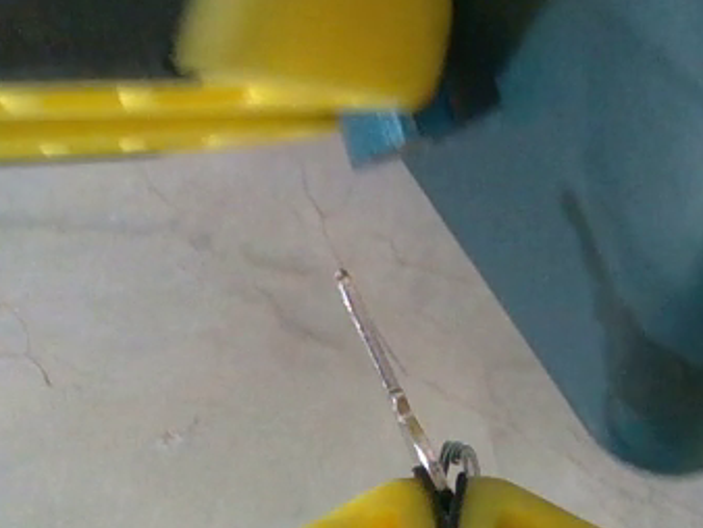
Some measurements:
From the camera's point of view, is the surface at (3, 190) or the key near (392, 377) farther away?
The surface at (3, 190).
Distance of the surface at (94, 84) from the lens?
Approximately 6.8 centimeters.
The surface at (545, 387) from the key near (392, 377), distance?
Approximately 3.2 centimeters.
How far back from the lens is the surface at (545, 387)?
Approximately 15.8 centimeters.
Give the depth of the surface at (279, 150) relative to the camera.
Approximately 20.6 centimeters.
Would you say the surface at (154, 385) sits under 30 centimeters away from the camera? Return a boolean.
True
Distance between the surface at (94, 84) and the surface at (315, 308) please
Approximately 11.9 centimeters.
